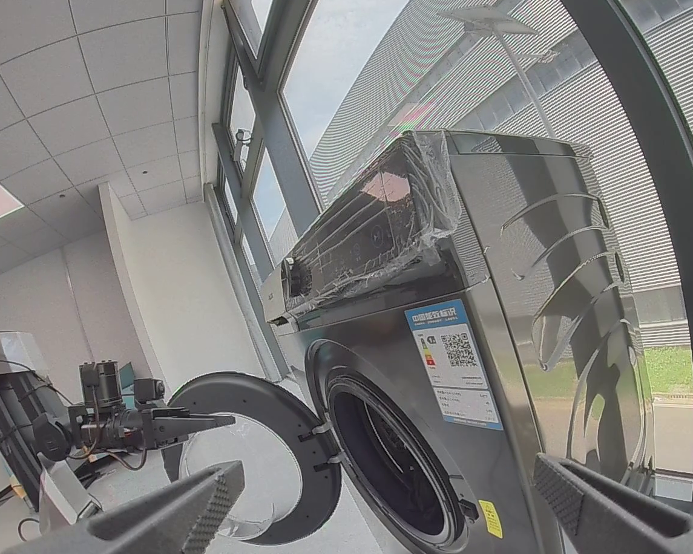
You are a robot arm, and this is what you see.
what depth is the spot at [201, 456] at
The depth is 64.0 centimeters.
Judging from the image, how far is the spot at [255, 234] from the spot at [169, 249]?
Straight line: 201.9 centimeters.
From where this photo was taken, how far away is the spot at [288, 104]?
It's 177.2 centimeters away.
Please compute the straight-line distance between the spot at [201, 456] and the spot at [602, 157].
Around 108.9 centimeters, point to point.
